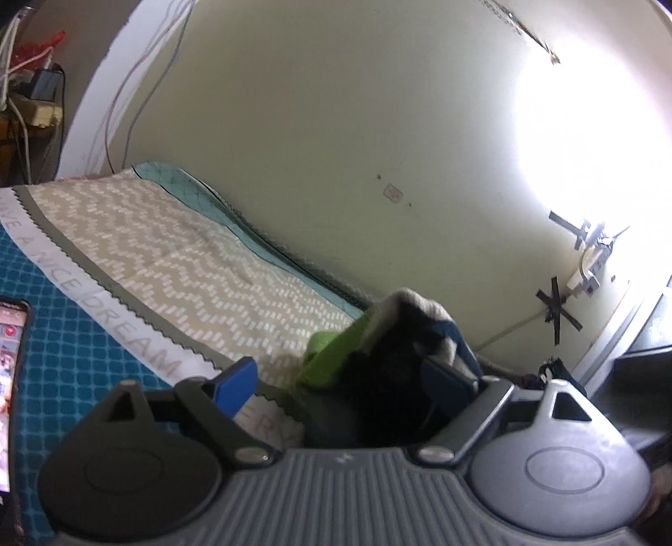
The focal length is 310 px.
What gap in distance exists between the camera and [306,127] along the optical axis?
527 mm

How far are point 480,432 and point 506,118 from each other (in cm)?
69.9

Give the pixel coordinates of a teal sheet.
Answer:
(63, 328)

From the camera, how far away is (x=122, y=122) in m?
0.45

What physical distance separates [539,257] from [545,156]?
0.24 m

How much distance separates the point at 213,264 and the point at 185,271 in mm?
61

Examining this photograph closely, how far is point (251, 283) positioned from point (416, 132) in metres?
0.42

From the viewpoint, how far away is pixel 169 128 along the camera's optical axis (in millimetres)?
495

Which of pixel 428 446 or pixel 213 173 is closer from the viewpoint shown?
pixel 428 446

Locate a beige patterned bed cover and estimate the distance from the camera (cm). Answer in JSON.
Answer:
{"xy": [167, 251], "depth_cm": 31.9}

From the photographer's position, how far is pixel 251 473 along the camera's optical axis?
0.05 m

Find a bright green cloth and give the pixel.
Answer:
(328,360)

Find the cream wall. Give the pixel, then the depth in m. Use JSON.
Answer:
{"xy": [336, 125], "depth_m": 0.528}

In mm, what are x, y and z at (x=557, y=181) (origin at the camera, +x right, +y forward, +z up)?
(504, 568, 257)

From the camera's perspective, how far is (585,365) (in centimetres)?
72.5

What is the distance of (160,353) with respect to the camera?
199 millimetres

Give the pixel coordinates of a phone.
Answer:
(10,378)

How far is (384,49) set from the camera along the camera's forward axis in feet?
1.58

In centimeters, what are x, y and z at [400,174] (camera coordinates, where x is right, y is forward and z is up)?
(11.4, 56.6, 22.5)

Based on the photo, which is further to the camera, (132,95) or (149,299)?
(132,95)

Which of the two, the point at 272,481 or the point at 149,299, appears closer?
the point at 272,481

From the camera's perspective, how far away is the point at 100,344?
0.16m
